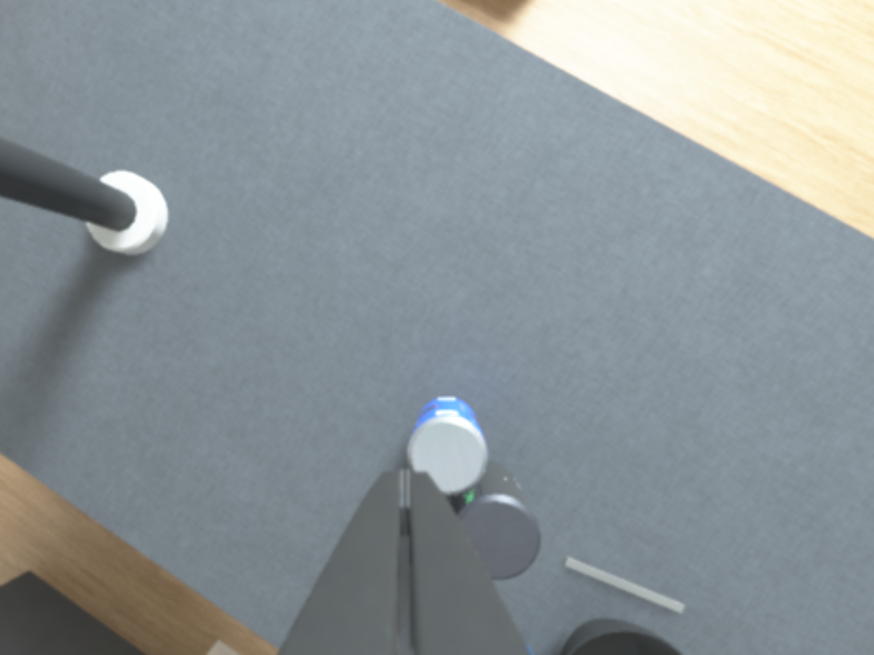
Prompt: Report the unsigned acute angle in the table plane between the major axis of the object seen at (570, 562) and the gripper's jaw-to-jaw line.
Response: 20°

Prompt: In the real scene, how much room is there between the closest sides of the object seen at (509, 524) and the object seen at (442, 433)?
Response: 0.014 m

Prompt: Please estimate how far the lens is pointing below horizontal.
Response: 87°

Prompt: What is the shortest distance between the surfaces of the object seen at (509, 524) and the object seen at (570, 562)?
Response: 0.075 m

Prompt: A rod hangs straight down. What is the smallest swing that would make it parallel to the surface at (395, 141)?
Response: 90°

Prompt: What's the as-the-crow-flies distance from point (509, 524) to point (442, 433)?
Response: 0.097 m

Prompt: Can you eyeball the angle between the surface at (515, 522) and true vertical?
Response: 90°

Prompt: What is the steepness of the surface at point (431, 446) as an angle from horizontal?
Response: 0°

